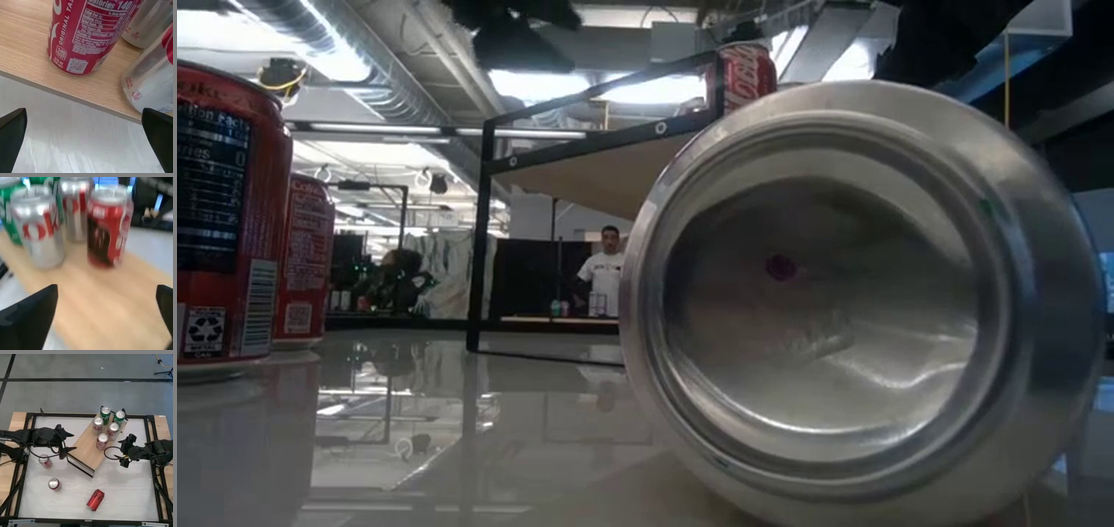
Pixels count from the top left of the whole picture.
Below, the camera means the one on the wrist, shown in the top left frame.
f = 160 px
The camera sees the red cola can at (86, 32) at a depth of 12 cm.
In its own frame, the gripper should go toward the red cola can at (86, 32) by 0 cm to the right and 5 cm up.
